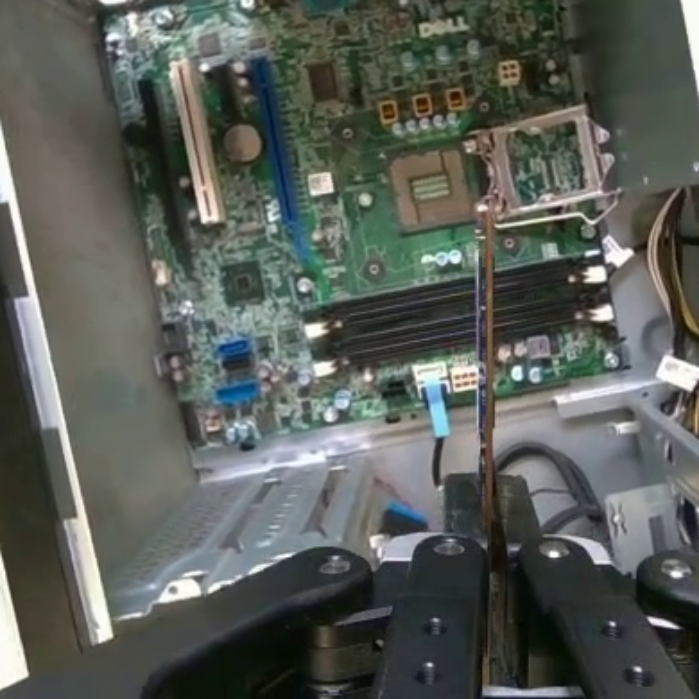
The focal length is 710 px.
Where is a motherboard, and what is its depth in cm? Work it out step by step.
Pixel: (318, 140)
Edge pixels: (143, 219), (595, 144)
Size in the image = √((595 - 143)² + (219 - 144)²) = 458 px
Actual size ≈ 24.5 cm
Depth = focal length × actual size / size in the image = 710 × 24.5 / 458 = 38.0 cm
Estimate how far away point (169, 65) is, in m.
0.371
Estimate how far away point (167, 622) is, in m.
0.093
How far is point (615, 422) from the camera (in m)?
0.405
